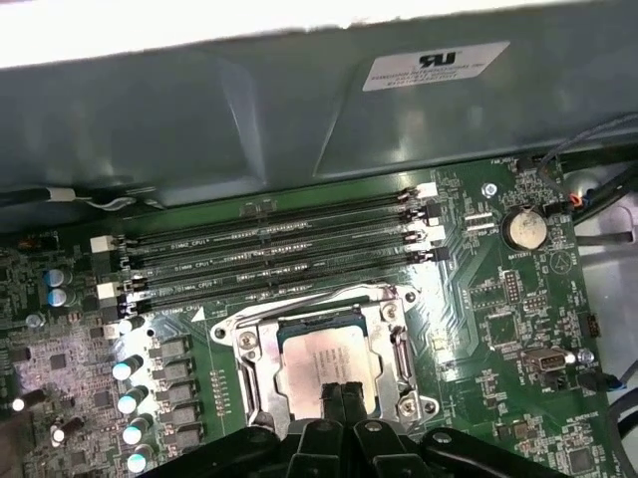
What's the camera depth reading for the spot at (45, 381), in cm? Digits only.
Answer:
18.2
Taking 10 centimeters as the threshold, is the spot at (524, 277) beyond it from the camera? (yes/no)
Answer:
Yes.
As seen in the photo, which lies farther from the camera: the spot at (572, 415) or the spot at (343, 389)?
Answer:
spot at (572, 415)
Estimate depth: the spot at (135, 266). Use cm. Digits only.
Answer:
18.2
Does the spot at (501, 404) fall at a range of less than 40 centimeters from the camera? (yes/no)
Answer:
Yes.
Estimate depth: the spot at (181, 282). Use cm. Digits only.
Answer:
18.9
